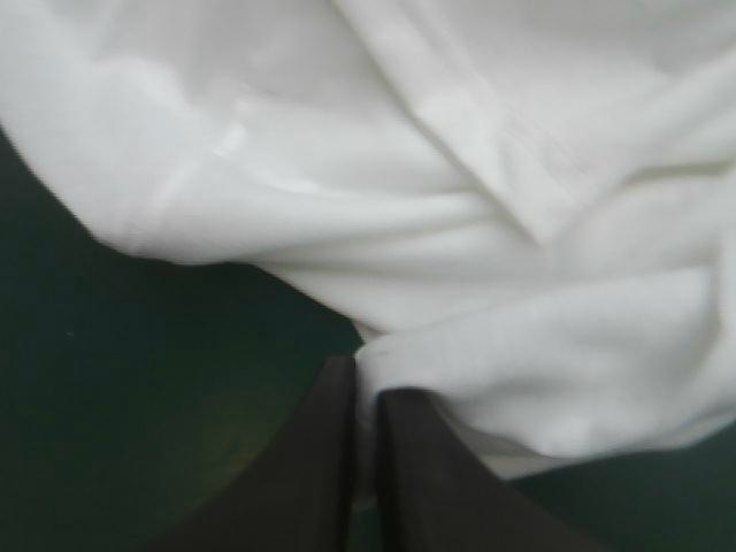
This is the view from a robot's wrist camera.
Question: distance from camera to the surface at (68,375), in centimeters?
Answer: 19.9 centimeters or so.

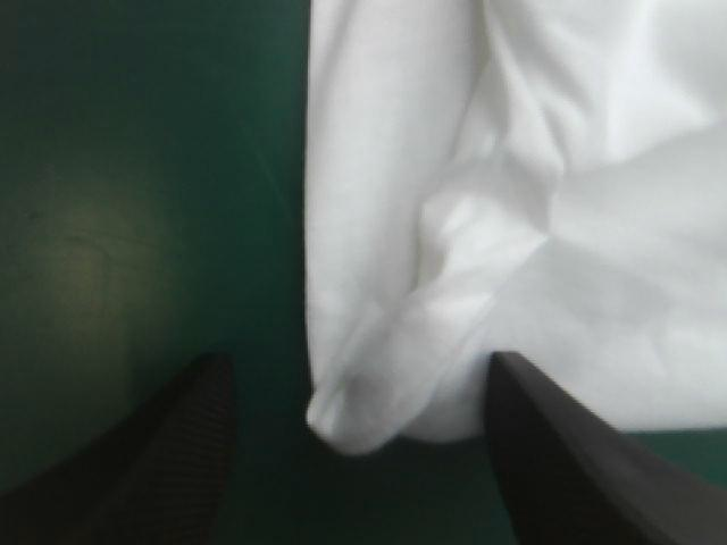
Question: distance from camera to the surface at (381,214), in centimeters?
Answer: 11.2 centimeters or so.

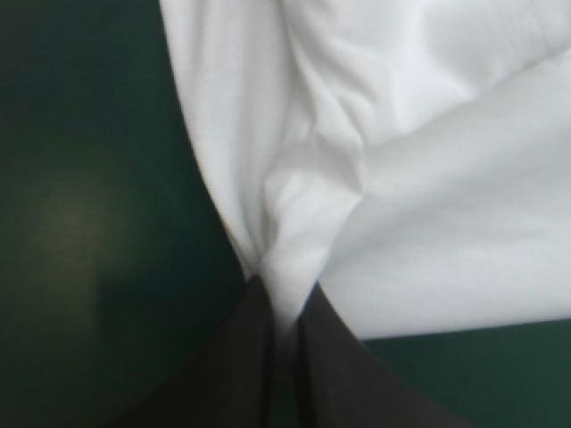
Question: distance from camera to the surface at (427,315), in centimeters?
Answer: 11.4 centimeters or so.

